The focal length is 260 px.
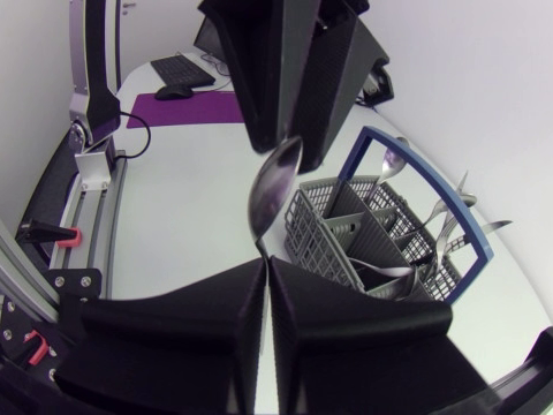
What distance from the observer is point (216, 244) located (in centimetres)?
38.4

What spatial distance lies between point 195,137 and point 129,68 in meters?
2.339

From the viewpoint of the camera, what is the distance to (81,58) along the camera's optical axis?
0.234m

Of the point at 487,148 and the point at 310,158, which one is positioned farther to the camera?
the point at 487,148

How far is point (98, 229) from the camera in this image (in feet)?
1.012

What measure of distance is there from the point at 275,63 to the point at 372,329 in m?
0.070

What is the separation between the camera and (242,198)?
0.464 metres

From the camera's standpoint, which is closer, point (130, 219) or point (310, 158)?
point (310, 158)

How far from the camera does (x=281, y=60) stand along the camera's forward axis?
6.6 cm

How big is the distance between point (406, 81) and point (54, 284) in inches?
43.58

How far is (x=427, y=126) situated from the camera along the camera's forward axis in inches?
30.09

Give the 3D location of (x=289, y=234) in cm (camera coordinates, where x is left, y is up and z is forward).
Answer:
(-1.9, -4.0, 38.2)

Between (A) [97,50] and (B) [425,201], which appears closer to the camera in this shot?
(A) [97,50]

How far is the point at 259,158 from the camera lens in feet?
1.869

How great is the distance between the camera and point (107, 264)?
0.291 metres

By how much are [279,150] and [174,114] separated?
2.248 ft

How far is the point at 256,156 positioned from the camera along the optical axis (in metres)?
0.574

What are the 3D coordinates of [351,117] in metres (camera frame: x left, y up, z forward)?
(-0.271, 0.320, 0.868)

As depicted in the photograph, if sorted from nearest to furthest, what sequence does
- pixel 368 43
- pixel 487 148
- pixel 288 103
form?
pixel 288 103
pixel 368 43
pixel 487 148

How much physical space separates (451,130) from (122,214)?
2.967 feet

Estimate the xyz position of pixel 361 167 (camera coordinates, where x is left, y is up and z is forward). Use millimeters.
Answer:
(-211, 97, 624)

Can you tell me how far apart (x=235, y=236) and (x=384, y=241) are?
220 millimetres

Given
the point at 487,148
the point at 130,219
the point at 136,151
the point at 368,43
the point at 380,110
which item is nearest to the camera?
the point at 368,43
